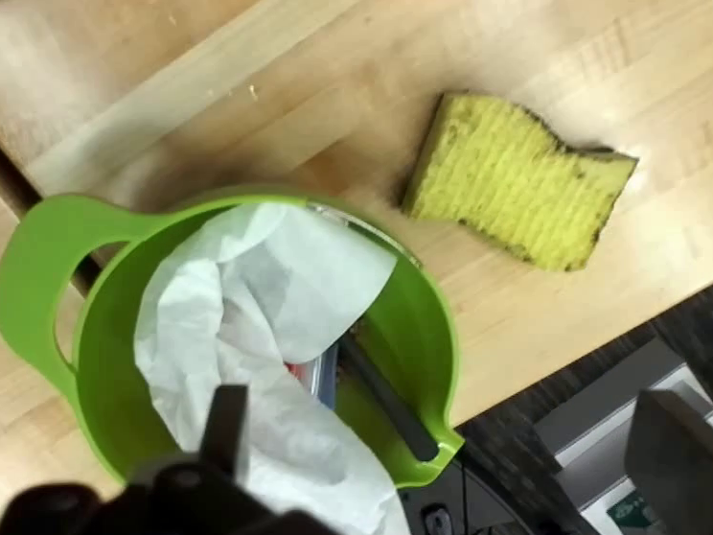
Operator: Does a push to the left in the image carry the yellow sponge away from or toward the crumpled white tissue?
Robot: toward
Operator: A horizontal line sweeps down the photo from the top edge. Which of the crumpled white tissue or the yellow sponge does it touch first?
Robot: the yellow sponge
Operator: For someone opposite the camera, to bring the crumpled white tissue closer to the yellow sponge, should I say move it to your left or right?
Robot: left
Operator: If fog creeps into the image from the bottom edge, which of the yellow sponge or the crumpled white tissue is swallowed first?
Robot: the crumpled white tissue
